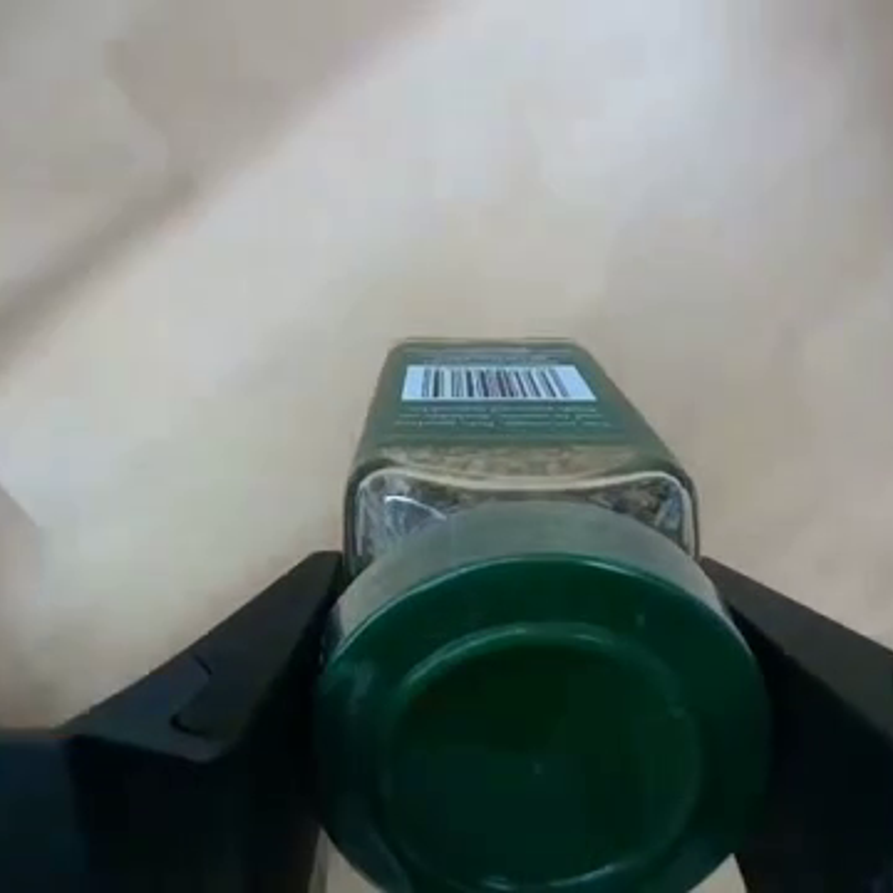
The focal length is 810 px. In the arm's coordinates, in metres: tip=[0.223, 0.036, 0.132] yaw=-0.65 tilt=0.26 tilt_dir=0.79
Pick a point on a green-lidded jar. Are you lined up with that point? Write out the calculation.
Green-lidded jar: pixel (529, 631)
Where the gripper would land: (488, 594)
Error right in the picture ≈ -0.001 m
Error up in the picture ≈ 0.007 m (as if seen from straight overhead; perspective puts the point's pixel below the landing spot)
Picture right, in the arm's axes = (cos(yaw), sin(yaw)) = (cos(-0.65), sin(-0.65)) = (0.796, -0.605)
Picture up, in the arm's axes = (-sin(yaw), cos(yaw)) = (0.605, 0.796)
Move = error right × picture right + error up × picture up = -0.001 × (0.796, -0.605) + 0.007 × (0.605, 0.796) = (0.003, 0.006) m
Goal = tip + move = (0.223, 0.036) + (0.003, 0.006) = (0.226, 0.042) m
Distance to move = √(0.003² + 0.006²) = 0.007 m
Lined up (within 0.02 m)? 0.007 < 0.02, so yes
